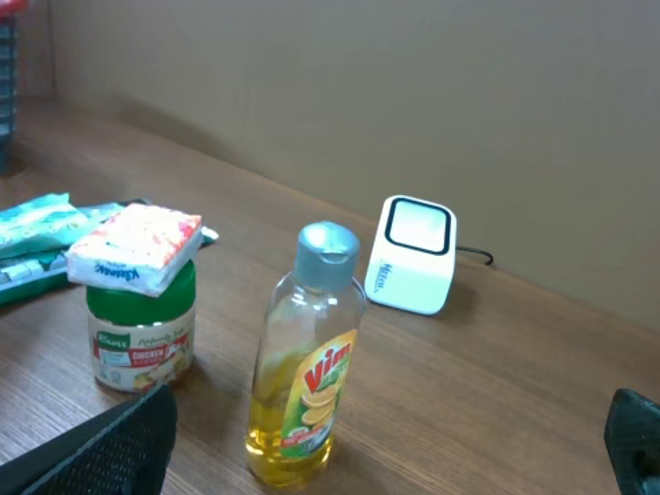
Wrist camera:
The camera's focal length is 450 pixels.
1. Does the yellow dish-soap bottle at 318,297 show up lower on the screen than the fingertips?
no
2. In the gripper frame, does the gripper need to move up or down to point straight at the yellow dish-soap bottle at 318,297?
down
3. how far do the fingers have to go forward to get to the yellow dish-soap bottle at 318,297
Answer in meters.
0.123 meters
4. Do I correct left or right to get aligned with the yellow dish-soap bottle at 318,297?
left
